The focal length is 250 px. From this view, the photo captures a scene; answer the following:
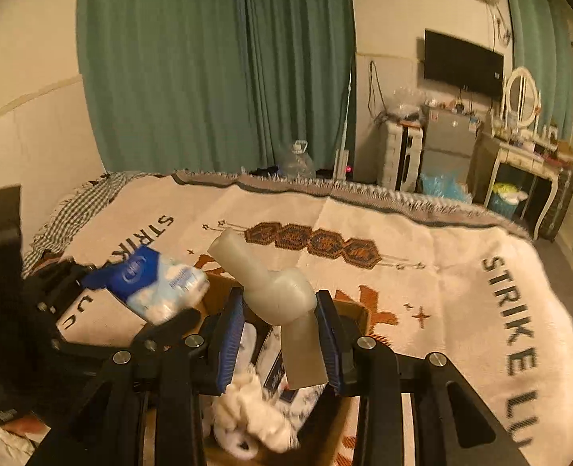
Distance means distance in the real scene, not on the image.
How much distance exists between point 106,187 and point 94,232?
45.4 centimetres

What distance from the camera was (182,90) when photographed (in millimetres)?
1197

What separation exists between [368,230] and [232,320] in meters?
0.42

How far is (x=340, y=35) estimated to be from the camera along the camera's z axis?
1.48m

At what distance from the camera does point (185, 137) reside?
4.378ft

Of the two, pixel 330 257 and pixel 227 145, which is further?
pixel 227 145

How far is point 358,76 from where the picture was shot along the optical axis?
1615mm

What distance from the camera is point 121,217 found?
489 millimetres

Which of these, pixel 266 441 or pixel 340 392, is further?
pixel 266 441

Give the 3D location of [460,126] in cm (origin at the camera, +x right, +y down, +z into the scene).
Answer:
(120.1, -72.1, 124.6)

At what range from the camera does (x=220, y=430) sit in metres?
0.16

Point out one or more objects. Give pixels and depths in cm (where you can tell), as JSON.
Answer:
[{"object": "wall TV", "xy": [463, 64]}, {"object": "cream blanket", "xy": [459, 267], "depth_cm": 34.9}, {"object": "tissue pack", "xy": [153, 283], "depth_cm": 15.6}]

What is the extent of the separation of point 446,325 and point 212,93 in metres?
1.78

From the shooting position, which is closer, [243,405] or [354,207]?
[243,405]

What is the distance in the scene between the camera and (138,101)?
931 millimetres

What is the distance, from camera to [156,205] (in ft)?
1.87

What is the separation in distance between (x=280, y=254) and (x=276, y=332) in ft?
0.68

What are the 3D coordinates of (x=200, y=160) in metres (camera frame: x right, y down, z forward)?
(-0.573, -0.487, 1.517)
